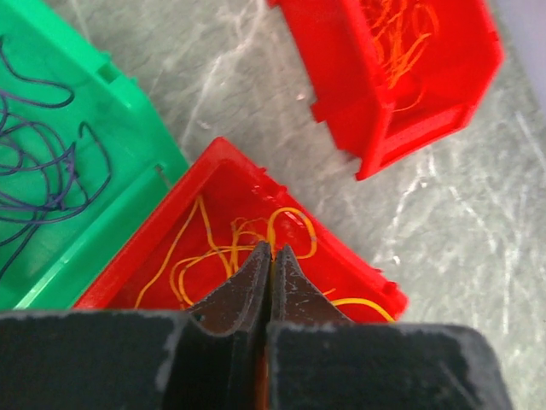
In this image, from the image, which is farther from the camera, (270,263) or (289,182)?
(289,182)

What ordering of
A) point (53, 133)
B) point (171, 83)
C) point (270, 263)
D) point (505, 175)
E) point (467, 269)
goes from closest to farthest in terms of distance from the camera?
point (270, 263)
point (53, 133)
point (171, 83)
point (467, 269)
point (505, 175)

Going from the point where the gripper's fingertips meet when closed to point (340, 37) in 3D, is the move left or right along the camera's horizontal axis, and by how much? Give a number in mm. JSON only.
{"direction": "right", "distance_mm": 40}

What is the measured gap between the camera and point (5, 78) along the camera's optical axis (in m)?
0.202

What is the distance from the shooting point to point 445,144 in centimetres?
33.1

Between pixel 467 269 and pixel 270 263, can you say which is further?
pixel 467 269

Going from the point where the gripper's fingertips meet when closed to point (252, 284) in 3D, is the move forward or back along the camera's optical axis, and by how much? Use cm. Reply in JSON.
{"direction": "back", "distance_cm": 5.0}

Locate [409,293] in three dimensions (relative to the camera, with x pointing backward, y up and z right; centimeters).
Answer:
(-30.5, -7.5, 11.5)

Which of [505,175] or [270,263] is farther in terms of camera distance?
[505,175]

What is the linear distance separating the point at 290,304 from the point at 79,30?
8.71 inches

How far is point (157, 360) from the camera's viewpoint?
32 millimetres

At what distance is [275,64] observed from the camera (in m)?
0.269

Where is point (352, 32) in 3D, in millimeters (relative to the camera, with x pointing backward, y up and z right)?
(-205, 97, 45)

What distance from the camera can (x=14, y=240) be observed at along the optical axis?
0.203 metres

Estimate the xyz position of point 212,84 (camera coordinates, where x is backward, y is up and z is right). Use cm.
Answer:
(-25.1, 8.1, -4.1)

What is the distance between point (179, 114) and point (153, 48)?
4.4 centimetres

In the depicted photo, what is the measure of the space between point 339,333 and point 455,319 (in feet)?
1.127

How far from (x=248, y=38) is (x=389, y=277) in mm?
213

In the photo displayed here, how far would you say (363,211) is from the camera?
0.957 ft

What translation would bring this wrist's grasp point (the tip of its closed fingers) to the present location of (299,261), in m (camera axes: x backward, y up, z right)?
(-0.059, -0.014, 0.014)

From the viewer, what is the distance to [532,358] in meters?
0.362

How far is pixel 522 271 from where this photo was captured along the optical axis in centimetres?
36.2

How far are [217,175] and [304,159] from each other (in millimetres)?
108

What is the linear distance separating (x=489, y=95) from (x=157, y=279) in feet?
1.157

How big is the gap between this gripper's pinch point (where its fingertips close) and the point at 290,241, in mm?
47

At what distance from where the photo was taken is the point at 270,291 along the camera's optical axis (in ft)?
0.334

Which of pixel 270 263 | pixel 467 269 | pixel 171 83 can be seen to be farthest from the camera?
pixel 467 269
